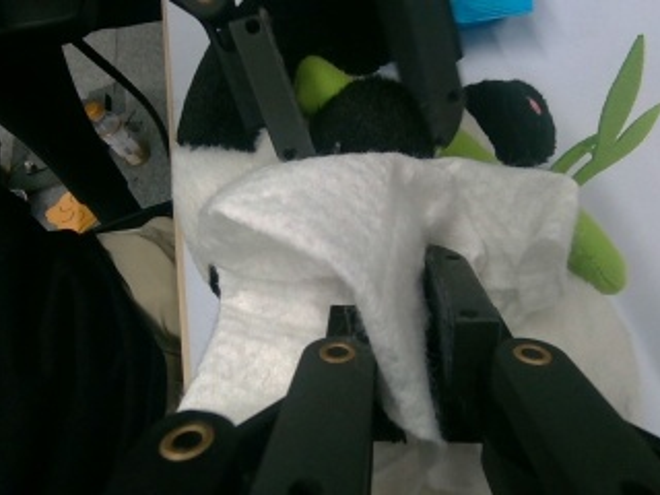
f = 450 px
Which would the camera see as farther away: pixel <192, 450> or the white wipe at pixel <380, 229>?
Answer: white wipe at pixel <380, 229>
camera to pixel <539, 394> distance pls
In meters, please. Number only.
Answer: 0.06
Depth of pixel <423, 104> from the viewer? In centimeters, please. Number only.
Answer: 11
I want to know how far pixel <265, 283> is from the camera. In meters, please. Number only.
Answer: 0.10
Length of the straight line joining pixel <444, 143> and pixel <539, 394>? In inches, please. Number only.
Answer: 3
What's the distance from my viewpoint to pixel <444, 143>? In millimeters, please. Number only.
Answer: 112
